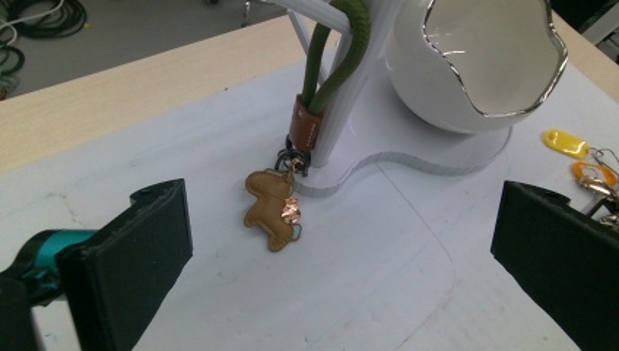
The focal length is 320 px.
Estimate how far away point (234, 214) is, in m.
0.230
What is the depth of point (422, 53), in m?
0.219
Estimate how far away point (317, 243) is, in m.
0.232
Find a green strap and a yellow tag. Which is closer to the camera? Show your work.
Green strap: at (356, 54), depth ~ 14.1 cm
Yellow tag: at (564, 142), depth ~ 32.3 cm
Comparison: 14.1 < 32.3
Closer to the camera: green strap
